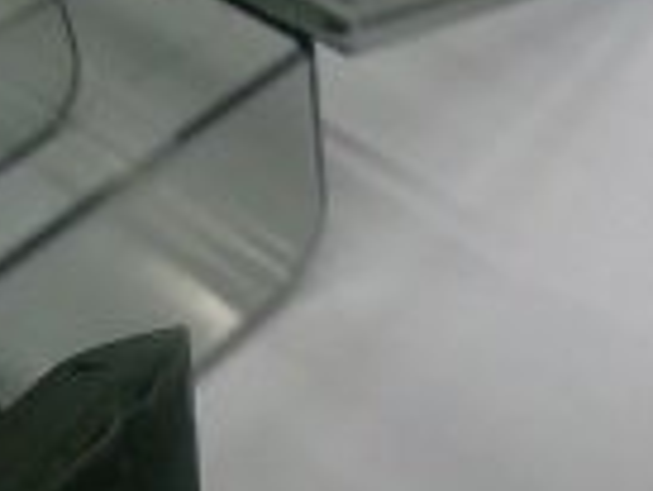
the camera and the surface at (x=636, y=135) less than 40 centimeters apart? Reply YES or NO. YES
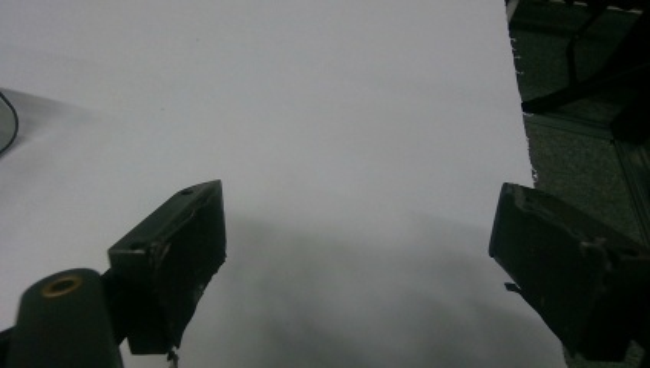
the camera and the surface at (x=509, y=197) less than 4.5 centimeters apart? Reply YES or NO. NO
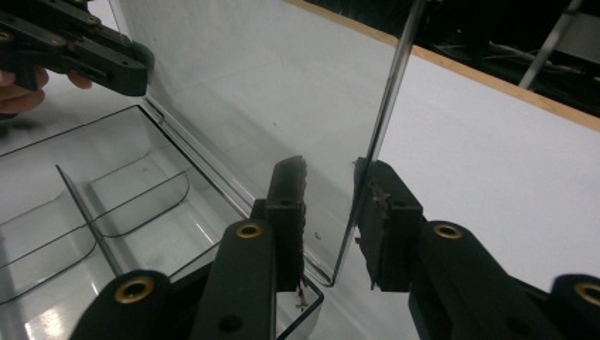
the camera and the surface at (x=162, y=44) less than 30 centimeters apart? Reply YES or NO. YES
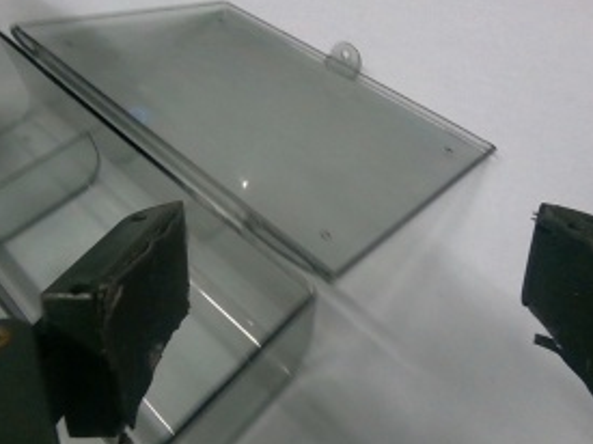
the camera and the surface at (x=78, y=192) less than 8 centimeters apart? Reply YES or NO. NO
